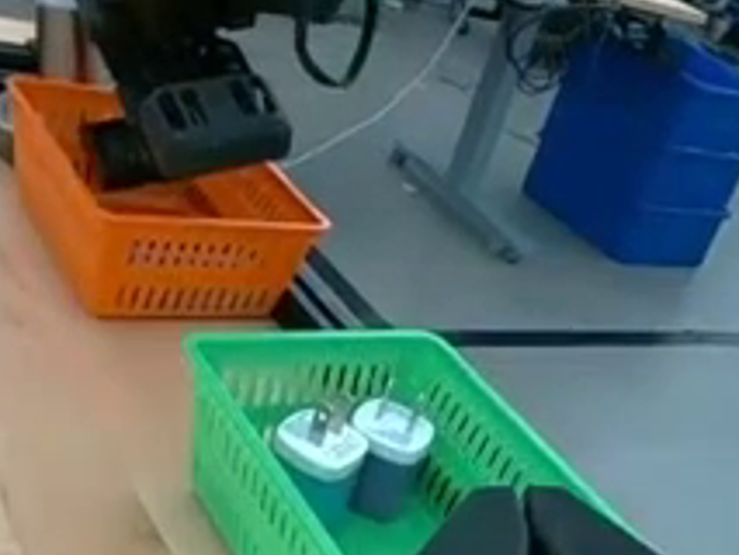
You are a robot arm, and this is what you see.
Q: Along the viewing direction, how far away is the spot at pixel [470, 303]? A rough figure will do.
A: approx. 271 cm
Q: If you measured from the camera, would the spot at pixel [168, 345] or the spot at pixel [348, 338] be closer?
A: the spot at pixel [348, 338]
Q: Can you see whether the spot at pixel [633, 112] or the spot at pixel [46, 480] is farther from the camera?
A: the spot at pixel [633, 112]
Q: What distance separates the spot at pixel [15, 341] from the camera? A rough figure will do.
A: approx. 46 cm
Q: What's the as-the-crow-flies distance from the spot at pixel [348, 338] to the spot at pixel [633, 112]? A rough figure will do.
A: approx. 293 cm
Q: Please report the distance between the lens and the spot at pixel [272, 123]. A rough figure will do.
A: approx. 47 cm
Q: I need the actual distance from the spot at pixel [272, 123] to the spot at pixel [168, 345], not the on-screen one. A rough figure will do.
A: approx. 11 cm
